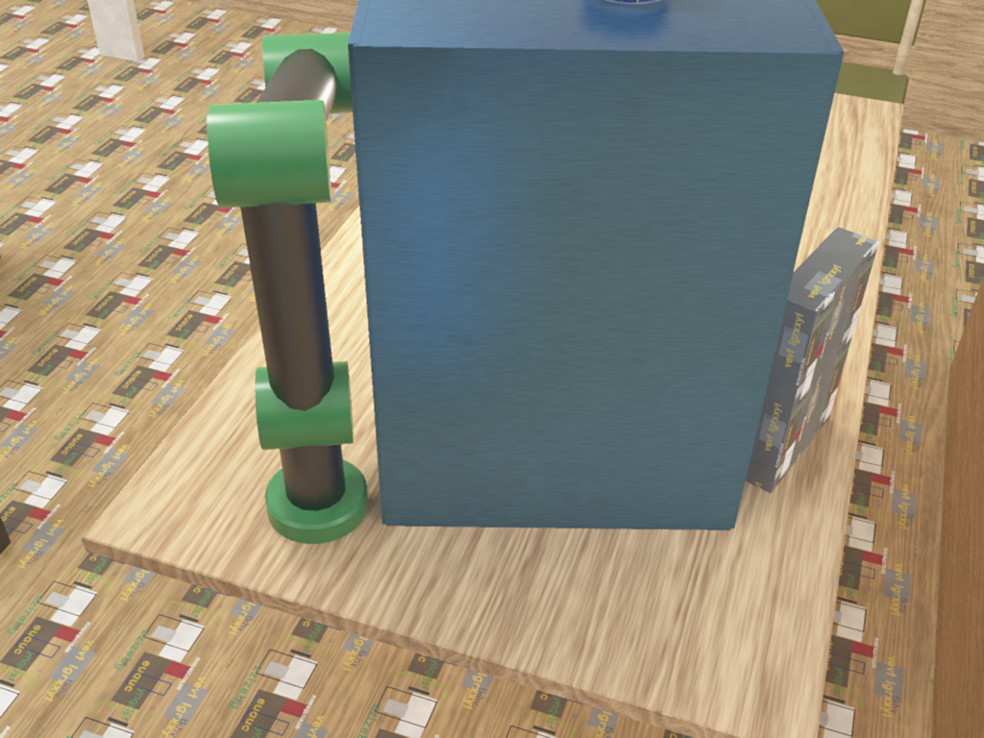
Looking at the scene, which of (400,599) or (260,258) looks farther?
(400,599)

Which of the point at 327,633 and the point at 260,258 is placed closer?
the point at 260,258

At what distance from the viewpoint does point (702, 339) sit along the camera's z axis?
1.216 m

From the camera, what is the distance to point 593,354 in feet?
4.035

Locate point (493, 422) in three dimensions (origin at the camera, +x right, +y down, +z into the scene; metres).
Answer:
(0.002, 0.062, 1.296)

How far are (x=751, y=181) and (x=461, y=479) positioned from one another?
20.00 inches

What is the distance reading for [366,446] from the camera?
1.523 m

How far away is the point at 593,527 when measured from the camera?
4.633ft

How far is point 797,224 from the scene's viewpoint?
112.1cm

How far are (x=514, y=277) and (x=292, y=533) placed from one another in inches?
17.97

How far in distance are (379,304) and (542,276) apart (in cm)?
17.7

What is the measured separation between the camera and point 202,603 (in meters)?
2.133

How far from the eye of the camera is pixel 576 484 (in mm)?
1363

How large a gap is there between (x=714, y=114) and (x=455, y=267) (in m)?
0.302

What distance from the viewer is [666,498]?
4.520 ft

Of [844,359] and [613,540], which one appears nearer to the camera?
[613,540]

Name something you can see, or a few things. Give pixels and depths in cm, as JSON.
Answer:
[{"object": "box", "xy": [810, 352], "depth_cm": 132.5}]

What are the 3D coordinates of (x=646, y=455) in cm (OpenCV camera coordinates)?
(18.4, 10.4, 133.1)
